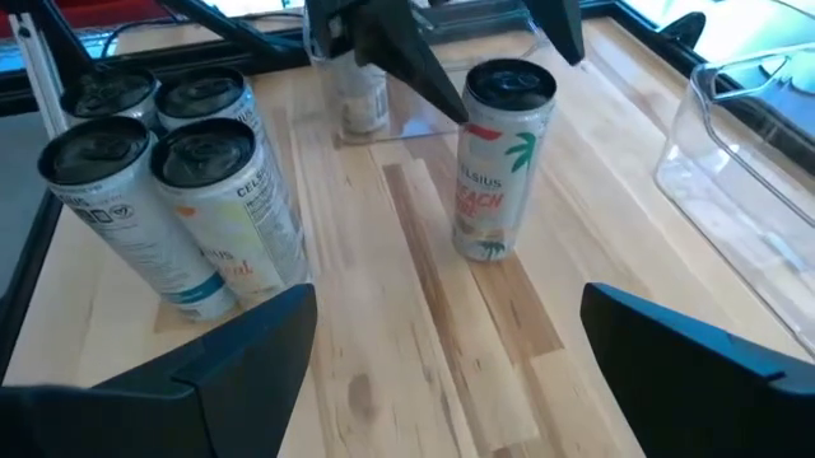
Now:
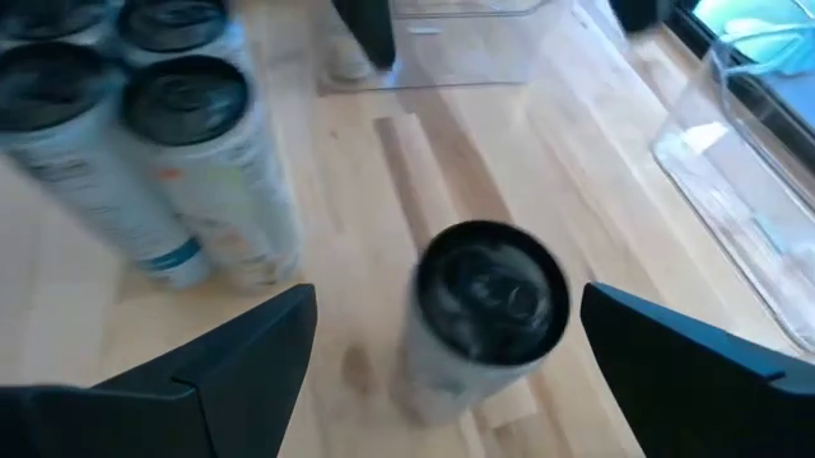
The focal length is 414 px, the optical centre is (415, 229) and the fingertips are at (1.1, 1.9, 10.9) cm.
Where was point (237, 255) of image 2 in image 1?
[249, 285]
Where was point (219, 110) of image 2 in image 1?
[229, 159]
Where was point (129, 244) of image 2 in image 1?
[162, 279]
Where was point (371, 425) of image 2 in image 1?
[373, 448]
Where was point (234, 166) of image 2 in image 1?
[238, 203]
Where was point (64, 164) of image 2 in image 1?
[109, 209]
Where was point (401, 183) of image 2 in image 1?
[409, 223]
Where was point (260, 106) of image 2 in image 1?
[260, 153]
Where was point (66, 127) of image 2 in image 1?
[112, 179]
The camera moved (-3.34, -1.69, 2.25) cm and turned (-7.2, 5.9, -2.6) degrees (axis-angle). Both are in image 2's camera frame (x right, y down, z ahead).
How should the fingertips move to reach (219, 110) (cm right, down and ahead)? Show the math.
Match in image 1: (229, 159)
Lens distortion: small
Corrected for the turn = (229, 159) rotated by (7.2, -5.9, 2.6) degrees = (173, 88)
Parallax in x = 173 - 219 = -46 px
Pixels from centre = 173 - 415 = -242 px
Depth = (focal length · move right - pixels from centre · move ahead) / parallax = (414 · (-3.34) - (-242) · 2.25) / (-46) = (-1382.76 - (-544.5)) / (-46) = -838.26 / (-46) = 18.2 cm
Right of the camera = (x - centre x) · depth / focal length = (219 - 415) · 18.2 / 414 = -8.6 cm
Down from the camera = (y - centre y) · depth / focal length = (110 - 229) · 18.2 / 414 = -5.2 cm
From the fingertips = (right, down, depth) - fingertips = (-8.6, -5.2, 18.2) - (1.1, 1.9, 10.9) = (-9.7, -7.1, 7.3) cm
Between the fingers? no
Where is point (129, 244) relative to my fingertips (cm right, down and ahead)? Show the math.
Match in image 1: (162, 279)
Lens distortion: small
Corrected for the turn = (162, 279) rotated by (7.2, -5.9, 2.6) degrees = (100, 215)
Parallax in x = 100 - 129 = -29 px
Pixels from centre = 100 - 415 = -315 px
Depth = (focal length · move right - pixels from centre · move ahead) / parallax = (414 · (-3.34) - (-315) · 2.25) / (-29) = (-1382.76 - (-708.75)) / (-29) = -674.01 / (-29) = 23.2 cm
Right of the camera ≈ -16.3 cm
Down from the camera ≈ 0.9 cm
From the fingertips = (right, down, depth) - fingertips = (-16.3, 0.9, 23.2) - (1.1, 1.9, 10.9) = (-17.4, -1.0, 12.3) cm
Between the fingers? no
